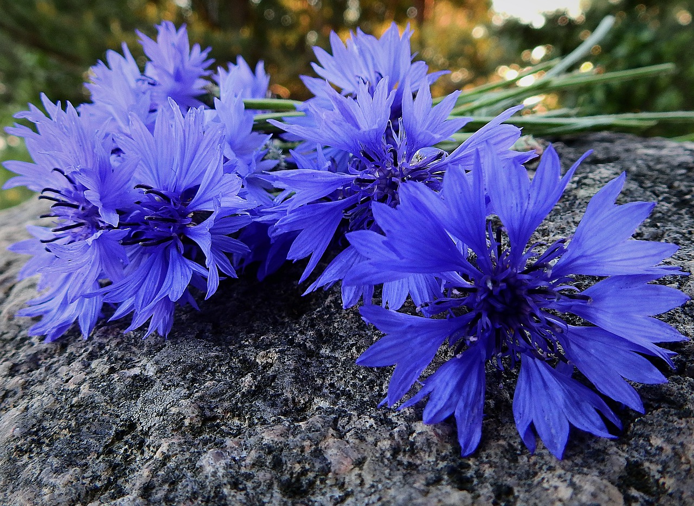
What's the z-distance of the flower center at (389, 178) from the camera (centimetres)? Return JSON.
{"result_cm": 8.9}

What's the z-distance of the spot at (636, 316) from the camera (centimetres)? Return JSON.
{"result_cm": 7.6}

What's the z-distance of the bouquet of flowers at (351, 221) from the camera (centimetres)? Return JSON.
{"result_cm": 9.3}

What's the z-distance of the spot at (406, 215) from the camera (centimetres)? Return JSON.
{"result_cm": 7.5}

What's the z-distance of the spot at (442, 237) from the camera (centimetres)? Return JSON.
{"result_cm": 7.6}

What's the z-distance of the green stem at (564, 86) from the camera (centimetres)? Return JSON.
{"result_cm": 14.2}

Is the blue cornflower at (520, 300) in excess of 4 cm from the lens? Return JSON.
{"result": true}

